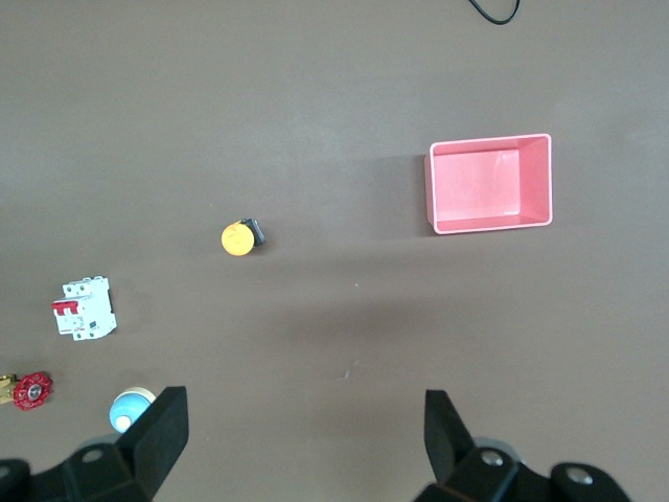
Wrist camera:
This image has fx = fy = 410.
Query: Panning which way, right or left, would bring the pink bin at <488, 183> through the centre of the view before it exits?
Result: right
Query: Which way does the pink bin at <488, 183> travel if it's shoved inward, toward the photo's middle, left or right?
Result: left
